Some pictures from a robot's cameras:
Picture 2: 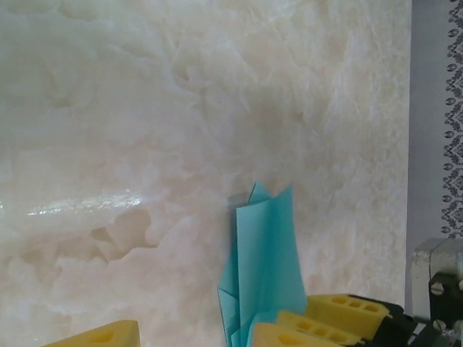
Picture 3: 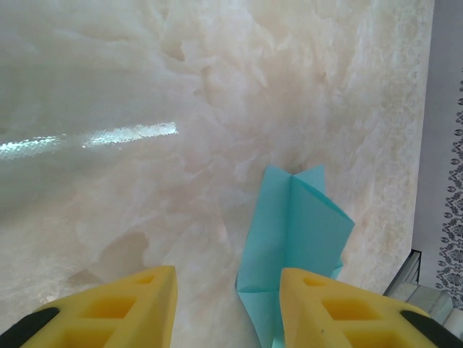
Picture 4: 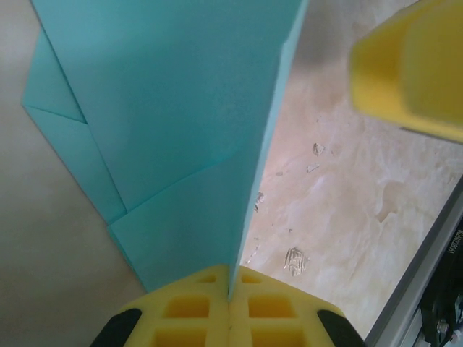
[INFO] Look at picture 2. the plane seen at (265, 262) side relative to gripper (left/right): Right
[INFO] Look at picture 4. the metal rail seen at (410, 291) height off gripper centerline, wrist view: Down 13 cm
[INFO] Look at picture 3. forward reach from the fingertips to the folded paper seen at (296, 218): 12 cm
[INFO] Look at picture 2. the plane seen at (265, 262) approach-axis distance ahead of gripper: 18 cm
